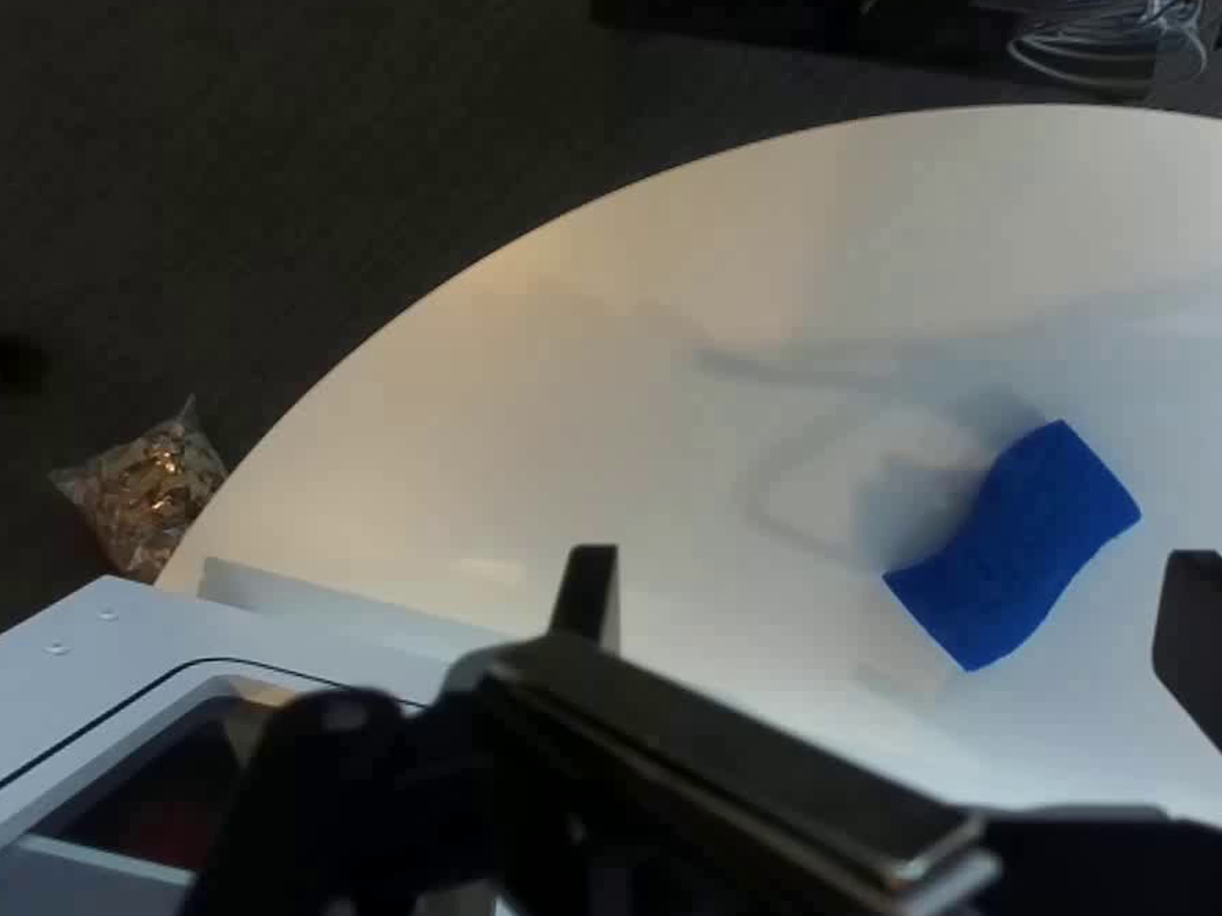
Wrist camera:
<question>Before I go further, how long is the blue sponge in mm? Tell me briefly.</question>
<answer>I make the blue sponge about 113 millimeters.</answer>
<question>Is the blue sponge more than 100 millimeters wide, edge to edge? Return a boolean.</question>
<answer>False</answer>
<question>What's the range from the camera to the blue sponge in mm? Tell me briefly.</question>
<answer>Looks like 466 millimeters.</answer>
